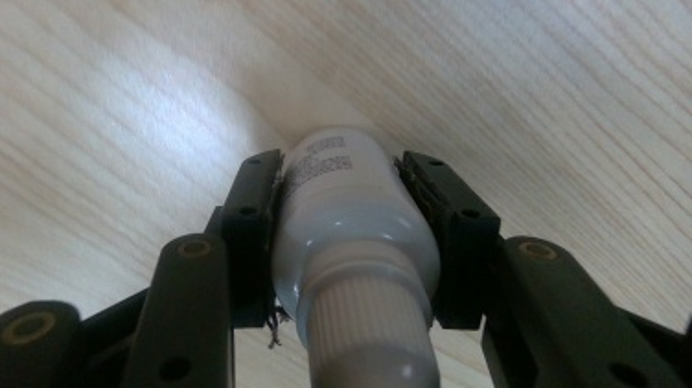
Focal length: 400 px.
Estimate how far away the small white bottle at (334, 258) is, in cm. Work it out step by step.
Real span ≈ 3.0 cm
Endpoints: (273, 259), (438, 257)
Span in pixels = √((438 − 273)² + (259 − 257)²) = 165 px
Distance = focal length × real span / span in pixels = 400 × 3.0 / 165 = 7.3 cm
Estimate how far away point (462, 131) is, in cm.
11.5
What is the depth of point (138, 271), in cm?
12.9
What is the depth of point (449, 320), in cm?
7.8
